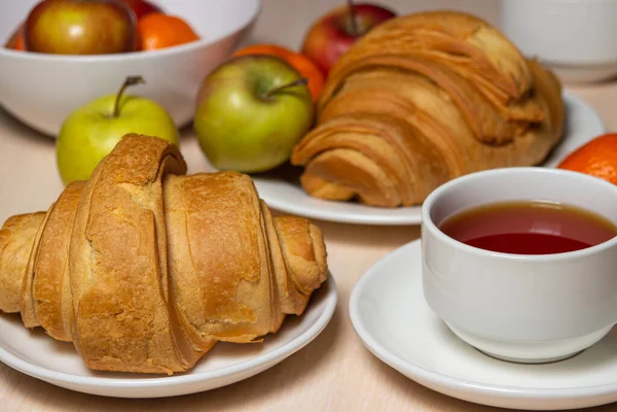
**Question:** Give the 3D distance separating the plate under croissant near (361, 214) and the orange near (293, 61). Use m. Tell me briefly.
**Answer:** Somewhere around 0.164 metres.

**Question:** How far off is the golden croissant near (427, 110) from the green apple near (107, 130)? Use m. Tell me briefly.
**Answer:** About 0.160 metres.

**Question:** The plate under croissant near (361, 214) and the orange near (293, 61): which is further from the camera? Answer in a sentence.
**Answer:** It would be the orange.

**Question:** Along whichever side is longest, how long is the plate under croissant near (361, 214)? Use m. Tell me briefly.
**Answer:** Around 0.207 metres long.

